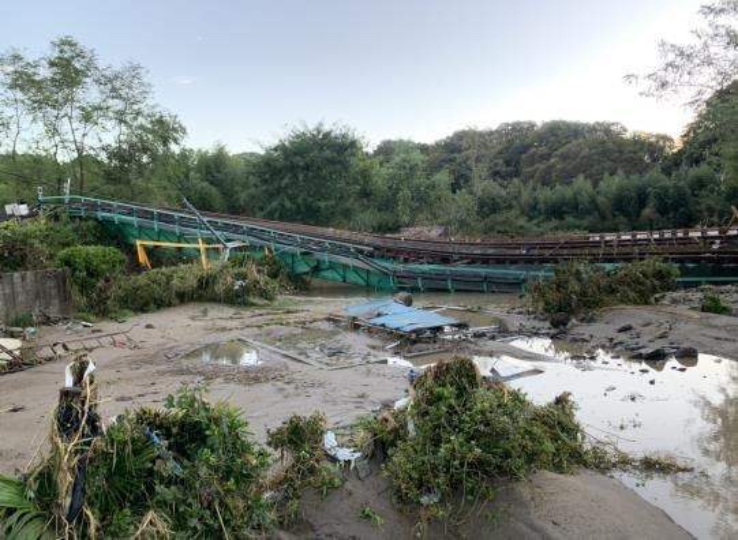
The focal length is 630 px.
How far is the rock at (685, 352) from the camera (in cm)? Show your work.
Endpoints: (673, 353), (697, 352)
Physical size ≈ 41.5 cm
Apparent size = √((697 − 673)² + (353 − 352)²) = 24 px
Distance = focal length × physical size ÷ apparent size = 630 × 41.5 ÷ 24 = 1089.4 cm
